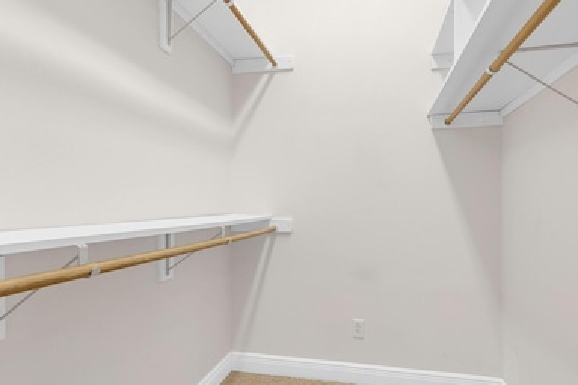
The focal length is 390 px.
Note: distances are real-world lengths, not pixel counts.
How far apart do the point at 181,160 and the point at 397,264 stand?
4.00 feet

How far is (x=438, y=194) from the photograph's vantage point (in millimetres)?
2014

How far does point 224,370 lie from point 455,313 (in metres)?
1.29

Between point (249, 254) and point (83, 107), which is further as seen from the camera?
point (249, 254)

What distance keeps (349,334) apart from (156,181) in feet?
4.30

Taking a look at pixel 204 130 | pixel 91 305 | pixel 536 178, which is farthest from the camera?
pixel 204 130

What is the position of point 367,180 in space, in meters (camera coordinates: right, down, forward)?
(0.43, -0.06, 2.12)

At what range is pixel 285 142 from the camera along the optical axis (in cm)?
223

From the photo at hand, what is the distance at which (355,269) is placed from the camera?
2107 mm

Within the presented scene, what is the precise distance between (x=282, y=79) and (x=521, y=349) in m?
1.81

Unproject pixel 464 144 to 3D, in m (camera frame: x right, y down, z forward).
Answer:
(0.91, -0.24, 2.00)

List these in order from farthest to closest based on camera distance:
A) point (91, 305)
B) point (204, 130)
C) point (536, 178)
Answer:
1. point (204, 130)
2. point (536, 178)
3. point (91, 305)

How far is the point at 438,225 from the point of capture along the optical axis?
201 cm

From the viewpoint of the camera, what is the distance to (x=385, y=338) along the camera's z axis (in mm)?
2042

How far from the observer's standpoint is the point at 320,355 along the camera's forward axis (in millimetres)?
2111

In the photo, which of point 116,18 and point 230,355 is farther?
point 230,355

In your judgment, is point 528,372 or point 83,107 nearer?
point 83,107

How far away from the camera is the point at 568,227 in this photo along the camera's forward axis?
1.25 metres

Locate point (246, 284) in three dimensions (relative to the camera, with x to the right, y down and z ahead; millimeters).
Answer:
(-242, 547, 2240)

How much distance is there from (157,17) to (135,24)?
16 centimetres

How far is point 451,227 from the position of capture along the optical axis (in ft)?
6.52

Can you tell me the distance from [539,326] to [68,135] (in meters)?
1.76

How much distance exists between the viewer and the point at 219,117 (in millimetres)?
2136
